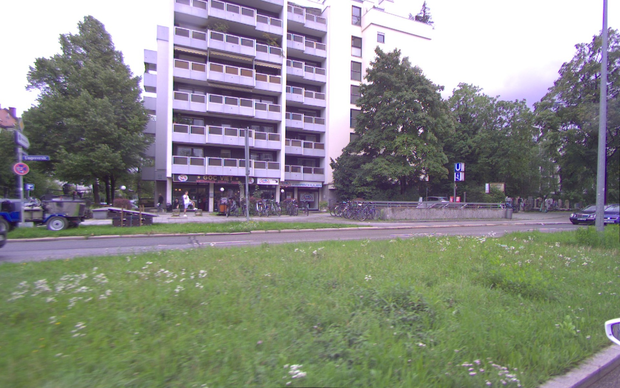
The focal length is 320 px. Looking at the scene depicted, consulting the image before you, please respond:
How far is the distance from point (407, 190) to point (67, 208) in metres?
26.0

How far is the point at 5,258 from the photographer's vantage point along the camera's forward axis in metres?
7.14

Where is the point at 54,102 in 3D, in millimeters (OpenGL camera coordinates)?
(-20146, 7035, -24827)

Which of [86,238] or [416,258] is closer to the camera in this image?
[416,258]

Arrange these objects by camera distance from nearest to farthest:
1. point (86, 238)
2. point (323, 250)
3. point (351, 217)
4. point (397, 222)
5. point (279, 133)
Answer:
point (323, 250) → point (86, 238) → point (397, 222) → point (351, 217) → point (279, 133)

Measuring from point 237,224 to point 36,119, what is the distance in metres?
22.2

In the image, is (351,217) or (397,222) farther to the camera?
(351,217)

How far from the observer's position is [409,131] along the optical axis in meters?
28.7

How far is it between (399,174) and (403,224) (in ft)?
48.8

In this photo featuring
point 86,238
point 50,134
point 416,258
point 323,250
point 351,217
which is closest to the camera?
point 416,258

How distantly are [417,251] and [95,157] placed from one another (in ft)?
88.8

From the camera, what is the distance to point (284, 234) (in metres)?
12.9

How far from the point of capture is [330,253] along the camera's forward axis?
6428 mm

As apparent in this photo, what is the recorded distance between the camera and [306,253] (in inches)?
268

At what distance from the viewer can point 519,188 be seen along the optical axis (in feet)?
171

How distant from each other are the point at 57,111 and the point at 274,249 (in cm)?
2784

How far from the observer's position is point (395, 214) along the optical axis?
67.3 feet

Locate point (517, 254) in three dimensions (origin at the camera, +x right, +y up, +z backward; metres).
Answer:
(4.51, -1.23, -6.98)

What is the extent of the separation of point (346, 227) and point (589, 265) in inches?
419

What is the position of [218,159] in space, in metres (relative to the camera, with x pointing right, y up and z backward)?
(-8.74, 3.31, -29.67)

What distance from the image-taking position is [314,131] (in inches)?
1515

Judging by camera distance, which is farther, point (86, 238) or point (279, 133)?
point (279, 133)

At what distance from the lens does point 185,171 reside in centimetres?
2896
